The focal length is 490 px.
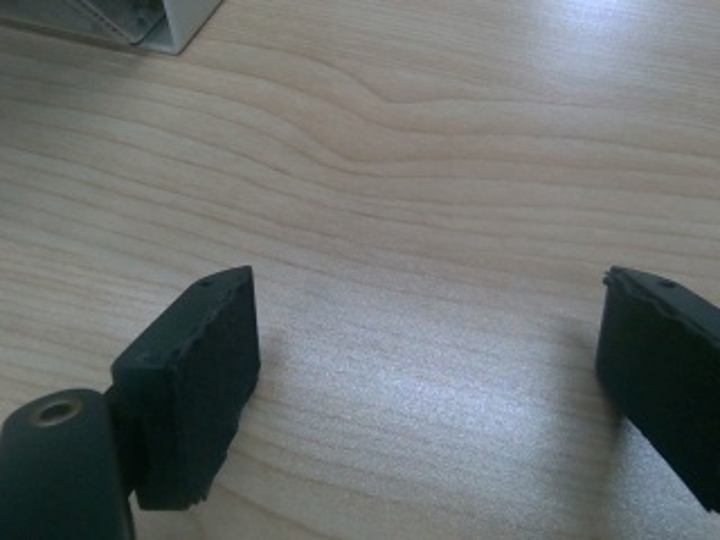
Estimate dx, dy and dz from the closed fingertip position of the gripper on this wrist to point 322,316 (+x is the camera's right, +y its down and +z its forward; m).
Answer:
(-0.023, 0.004, 0.003)

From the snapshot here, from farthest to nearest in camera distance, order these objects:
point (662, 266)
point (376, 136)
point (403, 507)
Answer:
point (376, 136) → point (662, 266) → point (403, 507)

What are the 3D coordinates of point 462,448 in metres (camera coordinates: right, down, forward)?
(0.021, 0.037, 0.101)

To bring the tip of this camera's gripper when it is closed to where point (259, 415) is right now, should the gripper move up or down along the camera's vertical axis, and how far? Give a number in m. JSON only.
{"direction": "down", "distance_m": 0.025}

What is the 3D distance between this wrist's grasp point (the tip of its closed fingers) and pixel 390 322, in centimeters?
1.0

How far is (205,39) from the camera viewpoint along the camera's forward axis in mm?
163

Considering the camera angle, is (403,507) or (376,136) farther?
(376,136)

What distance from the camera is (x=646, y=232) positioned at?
0.400 feet

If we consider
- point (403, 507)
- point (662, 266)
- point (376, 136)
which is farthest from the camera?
point (376, 136)

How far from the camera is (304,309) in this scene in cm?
11.6

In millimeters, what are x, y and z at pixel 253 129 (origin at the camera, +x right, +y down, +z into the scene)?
(-30, -40, 142)

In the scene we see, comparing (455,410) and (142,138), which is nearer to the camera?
(455,410)

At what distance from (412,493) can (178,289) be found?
71 mm

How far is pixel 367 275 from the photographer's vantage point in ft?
0.391

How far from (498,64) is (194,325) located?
0.415ft

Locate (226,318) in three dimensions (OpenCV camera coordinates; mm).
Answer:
(-21, 8, 79)

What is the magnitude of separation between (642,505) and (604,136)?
0.316ft

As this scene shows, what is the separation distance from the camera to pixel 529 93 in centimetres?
14.5

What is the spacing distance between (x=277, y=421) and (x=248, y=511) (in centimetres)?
1.8

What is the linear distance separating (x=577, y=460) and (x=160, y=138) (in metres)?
0.135

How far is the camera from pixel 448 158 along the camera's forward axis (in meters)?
0.135

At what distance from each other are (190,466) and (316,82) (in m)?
0.118

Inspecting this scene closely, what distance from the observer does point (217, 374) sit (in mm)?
76

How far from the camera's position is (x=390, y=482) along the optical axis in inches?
3.88

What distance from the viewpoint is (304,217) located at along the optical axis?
127 mm

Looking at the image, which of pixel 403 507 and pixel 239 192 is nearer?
pixel 403 507

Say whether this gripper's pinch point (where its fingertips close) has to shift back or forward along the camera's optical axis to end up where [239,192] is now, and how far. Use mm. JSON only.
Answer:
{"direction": "forward", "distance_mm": 20}
